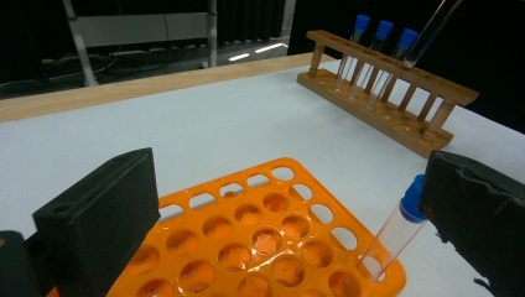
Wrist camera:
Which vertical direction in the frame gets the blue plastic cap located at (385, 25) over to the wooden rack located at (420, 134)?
down
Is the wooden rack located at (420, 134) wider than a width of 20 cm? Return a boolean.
false
